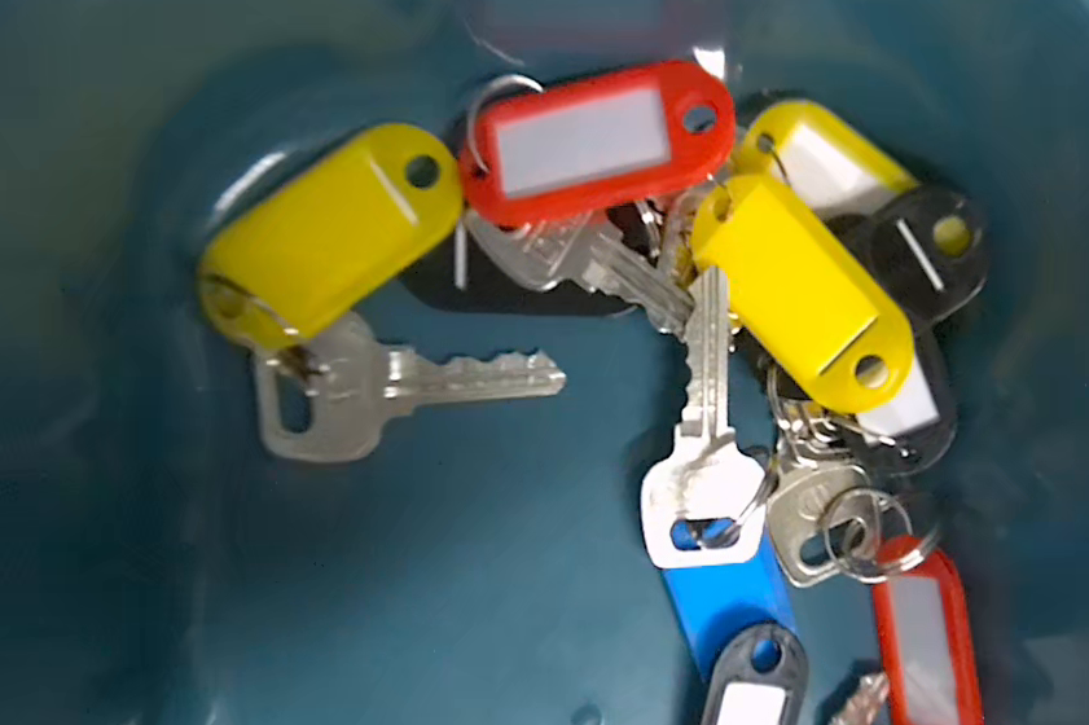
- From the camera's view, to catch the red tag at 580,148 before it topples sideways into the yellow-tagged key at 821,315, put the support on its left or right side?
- Right.
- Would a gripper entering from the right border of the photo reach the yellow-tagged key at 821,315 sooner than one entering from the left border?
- Yes.
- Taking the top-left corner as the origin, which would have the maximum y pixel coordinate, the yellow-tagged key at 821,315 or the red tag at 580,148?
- The yellow-tagged key.
